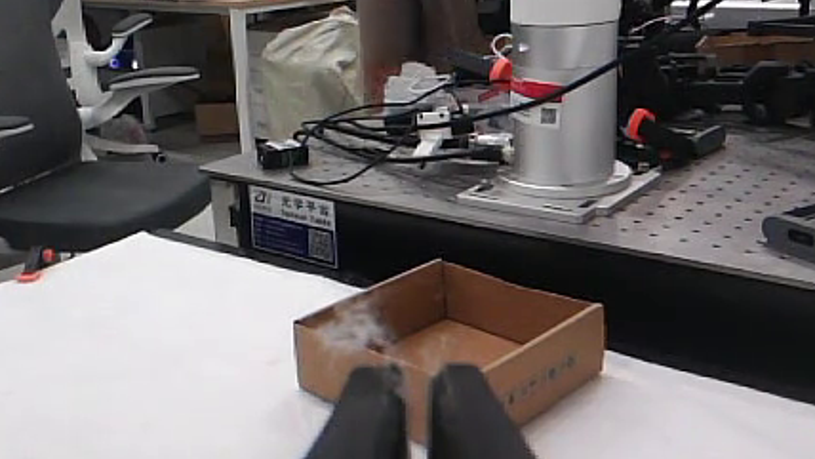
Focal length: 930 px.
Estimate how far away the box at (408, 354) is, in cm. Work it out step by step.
Physical size ~ 21.2 cm
Edges: (297, 374), (603, 321)
Apparent size = sqrt((603 - 297)**2 + (374 - 321)**2) = 311 px
Distance = focal length * physical size / apparent size = 930 * 21.2 / 311 = 63.4 cm
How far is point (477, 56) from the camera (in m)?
1.178
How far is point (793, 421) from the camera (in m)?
0.577
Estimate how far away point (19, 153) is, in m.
2.241
